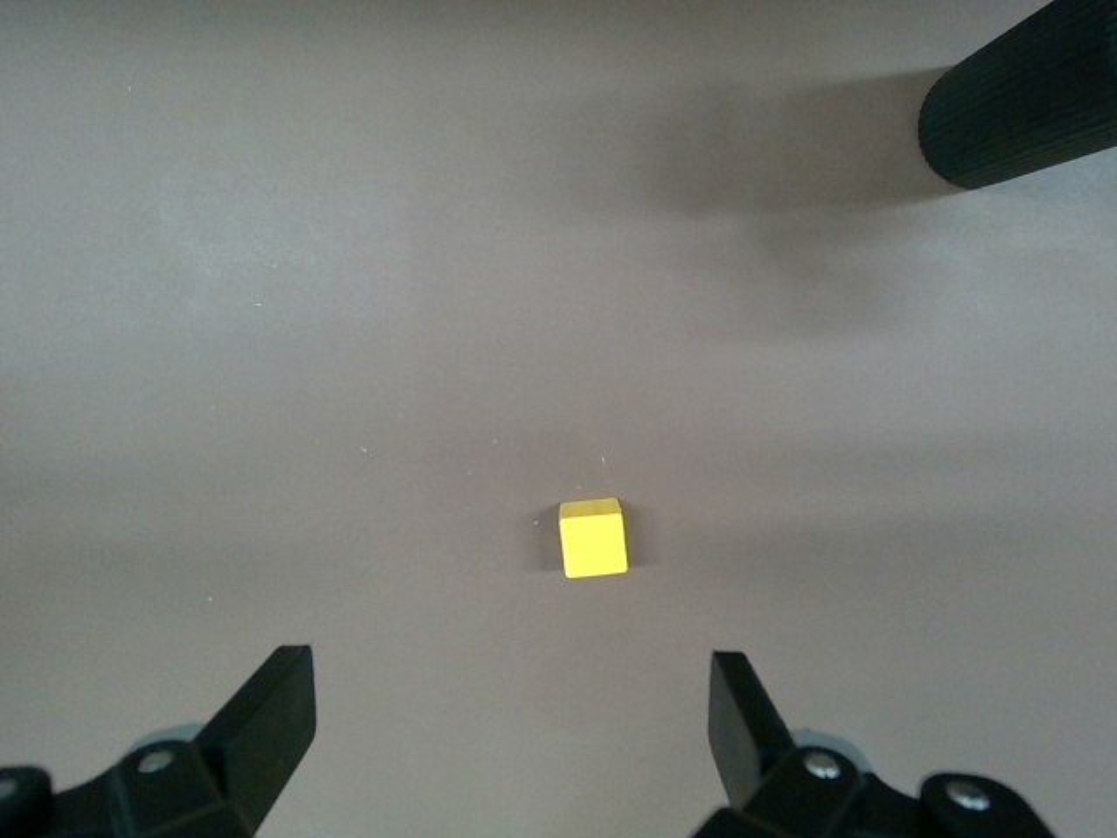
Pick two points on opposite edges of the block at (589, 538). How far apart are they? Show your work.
Real size ≈ 5.0 cm
Edge pixels: (561, 542), (625, 534)
Size in the image = √((625 − 561)² + (542 − 534)²) = 64 px
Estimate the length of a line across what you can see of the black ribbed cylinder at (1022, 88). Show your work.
Real size ≈ 8.9 cm
Edge pixels: (1005, 34), (1047, 167)
Size in the image = √((1047 − 1005)² + (167 − 34)²) = 139 px
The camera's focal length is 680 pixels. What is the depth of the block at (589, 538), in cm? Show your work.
Distance from the camera = focal length × real size / size in the image = 680 × 5.0 / 64 = 53.1 cm
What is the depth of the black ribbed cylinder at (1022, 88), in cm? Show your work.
Distance from the camera = focal length × real size / size in the image = 680 × 8.9 / 139 = 43.5 cm
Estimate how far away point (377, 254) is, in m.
0.542
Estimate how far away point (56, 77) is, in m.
0.521
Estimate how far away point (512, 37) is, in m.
0.515
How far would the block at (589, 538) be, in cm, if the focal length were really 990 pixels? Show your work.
Distance from the camera = focal length × real size / size in the image = 990 × 5.0 / 64 = 77.3 cm
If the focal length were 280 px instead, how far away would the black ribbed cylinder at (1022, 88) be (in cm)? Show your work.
Distance from the camera = focal length × real size / size in the image = 280 × 8.9 / 139 = 17.9 cm
